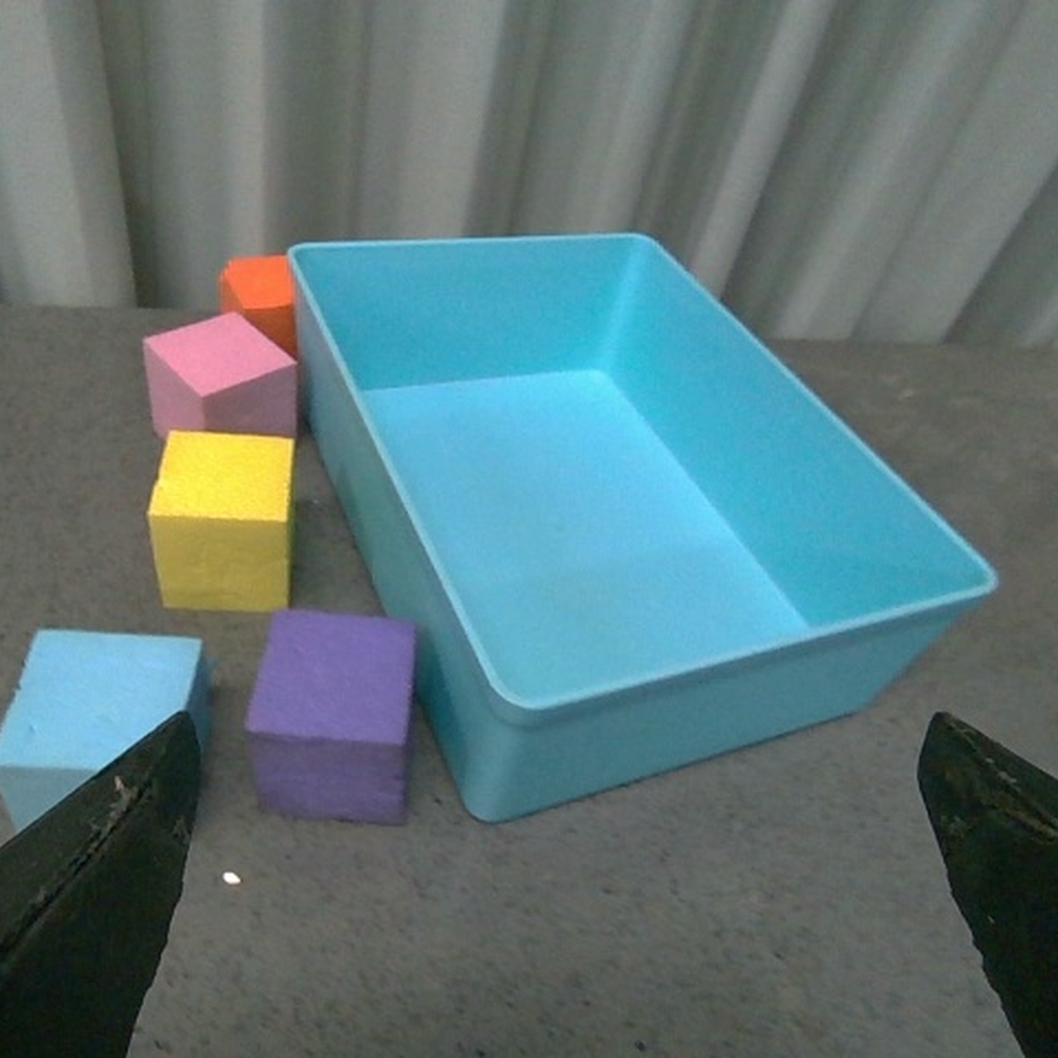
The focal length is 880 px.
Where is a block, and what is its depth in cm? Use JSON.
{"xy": [329, 706], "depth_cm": 31.9}
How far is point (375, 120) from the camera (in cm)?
61.8
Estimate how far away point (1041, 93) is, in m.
0.620
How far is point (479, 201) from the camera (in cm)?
63.3
